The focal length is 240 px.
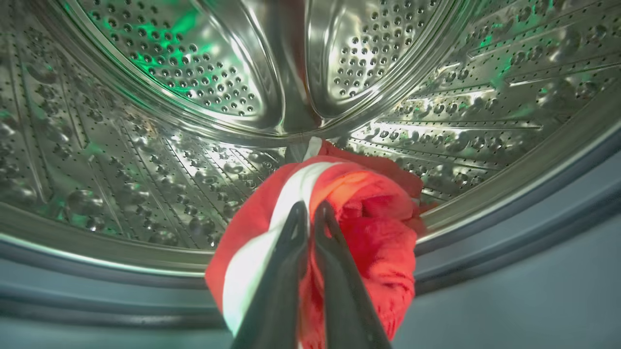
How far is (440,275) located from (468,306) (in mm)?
19

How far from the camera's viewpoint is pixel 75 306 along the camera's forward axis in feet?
0.368

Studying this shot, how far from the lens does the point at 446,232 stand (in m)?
0.136

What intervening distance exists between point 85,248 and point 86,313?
3.8 centimetres

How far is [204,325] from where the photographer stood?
13.3 cm

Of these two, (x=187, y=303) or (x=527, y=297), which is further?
(x=187, y=303)

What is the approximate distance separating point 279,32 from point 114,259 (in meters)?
0.298

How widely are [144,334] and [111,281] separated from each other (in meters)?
0.036

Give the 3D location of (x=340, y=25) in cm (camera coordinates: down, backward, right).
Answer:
(-20.7, -29.4, 3.8)

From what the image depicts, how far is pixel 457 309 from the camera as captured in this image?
11.9 cm

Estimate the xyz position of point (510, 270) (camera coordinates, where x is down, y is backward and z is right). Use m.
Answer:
(0.039, -0.108, 0.094)

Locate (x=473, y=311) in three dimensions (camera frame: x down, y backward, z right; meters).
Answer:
(0.061, -0.114, 0.081)

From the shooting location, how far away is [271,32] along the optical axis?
0.963ft

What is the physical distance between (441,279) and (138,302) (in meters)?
0.168

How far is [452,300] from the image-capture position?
12.2 cm

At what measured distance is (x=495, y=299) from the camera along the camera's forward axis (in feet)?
0.355

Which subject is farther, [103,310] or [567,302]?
[103,310]

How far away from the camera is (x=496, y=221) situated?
0.118m

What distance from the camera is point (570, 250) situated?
0.301 ft

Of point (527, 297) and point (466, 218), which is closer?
point (527, 297)
